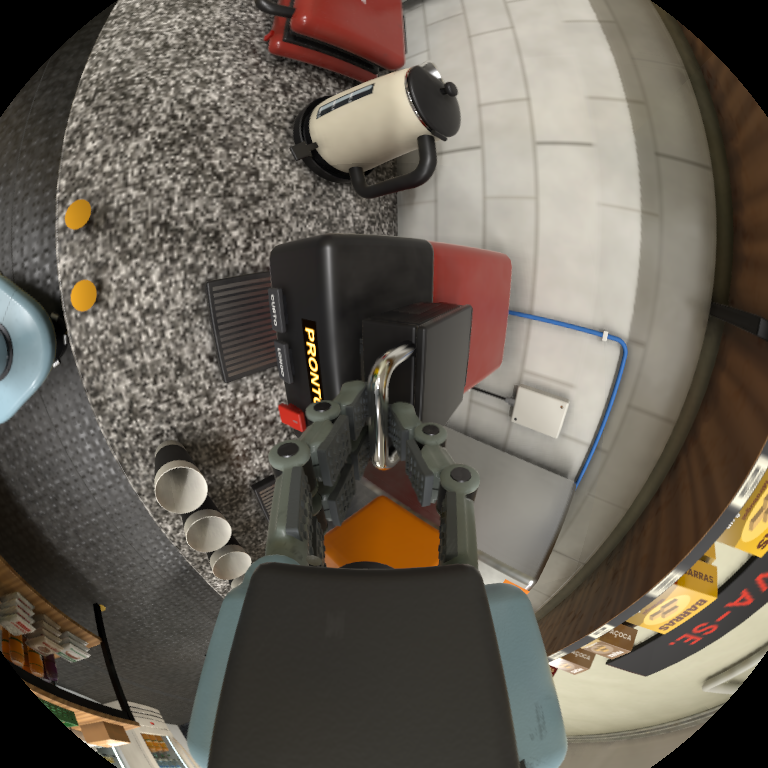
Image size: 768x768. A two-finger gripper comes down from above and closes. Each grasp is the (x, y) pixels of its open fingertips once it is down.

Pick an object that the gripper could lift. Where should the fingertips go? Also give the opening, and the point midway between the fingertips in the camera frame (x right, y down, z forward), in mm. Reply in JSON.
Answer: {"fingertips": [[86, 318], [88, 271]], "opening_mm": 57, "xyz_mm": [-359, -107, 191]}

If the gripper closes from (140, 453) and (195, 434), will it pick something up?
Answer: No

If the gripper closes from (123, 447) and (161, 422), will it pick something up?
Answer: No

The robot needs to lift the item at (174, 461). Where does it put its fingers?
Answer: [[144, 464], [199, 450]]

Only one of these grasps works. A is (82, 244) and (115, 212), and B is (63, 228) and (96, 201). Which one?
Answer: B

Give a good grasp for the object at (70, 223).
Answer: [[66, 236], [97, 200]]

